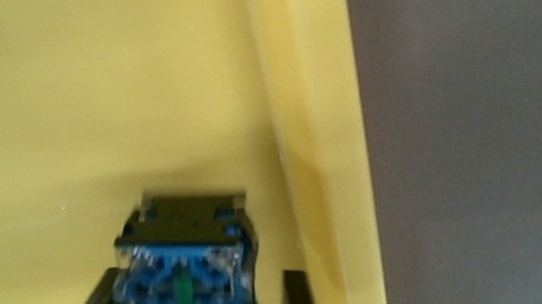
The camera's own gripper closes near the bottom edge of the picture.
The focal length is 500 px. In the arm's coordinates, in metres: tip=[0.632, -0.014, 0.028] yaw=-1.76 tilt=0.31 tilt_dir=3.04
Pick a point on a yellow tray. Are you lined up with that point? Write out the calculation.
Yellow tray: at (85, 4)
Spot straight below the gripper: (209, 296)
Error right in the image ≈ -0.036 m
Error up in the image ≈ 0.089 m
Image right, in the arm's axes = (cos(yaw), sin(yaw)) = (cos(-1.76), sin(-1.76)) = (-0.188, -0.982)
Image up, in the arm's axes = (-sin(yaw), cos(yaw)) = (0.982, -0.188)
Move = error right × image right + error up × image up = -0.036 × (-0.188, -0.982) + 0.089 × (0.982, -0.188) = (0.094, 0.019) m
Goal = tip + move = (0.632, -0.014) + (0.094, 0.019) = (0.726, 0.005) m
Length of the move = √(0.094² + 0.019²) = 0.096 m
Lined up (within 0.02 m)? 0.096 ≥ 0.02, so no
